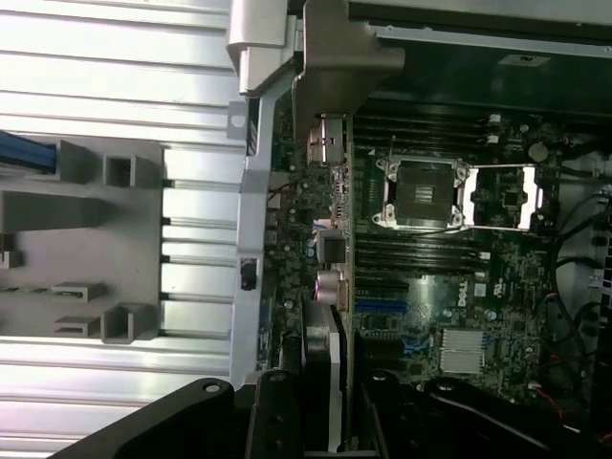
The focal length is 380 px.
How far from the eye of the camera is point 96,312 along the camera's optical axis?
391mm

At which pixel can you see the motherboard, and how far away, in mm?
[450, 286], 386 mm

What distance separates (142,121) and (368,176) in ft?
0.79

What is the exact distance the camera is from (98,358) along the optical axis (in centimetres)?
39.9

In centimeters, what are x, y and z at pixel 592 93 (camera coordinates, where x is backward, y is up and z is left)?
(-31.5, 11.9, -24.3)

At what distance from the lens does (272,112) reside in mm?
241

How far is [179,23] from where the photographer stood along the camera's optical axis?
0.38 metres

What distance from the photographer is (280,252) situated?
380 millimetres

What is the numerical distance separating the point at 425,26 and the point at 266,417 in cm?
23.5

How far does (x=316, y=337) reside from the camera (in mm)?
124

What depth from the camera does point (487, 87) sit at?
12.67 inches

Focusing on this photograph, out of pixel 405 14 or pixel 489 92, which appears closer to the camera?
pixel 405 14

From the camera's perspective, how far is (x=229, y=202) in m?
0.40

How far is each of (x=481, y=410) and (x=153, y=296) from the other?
0.37 metres

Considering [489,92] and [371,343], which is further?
[371,343]

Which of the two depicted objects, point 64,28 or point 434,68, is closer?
point 434,68

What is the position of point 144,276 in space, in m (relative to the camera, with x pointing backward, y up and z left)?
(-0.393, -0.045, 0.168)

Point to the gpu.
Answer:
(338, 240)

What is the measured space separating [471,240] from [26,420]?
0.51m
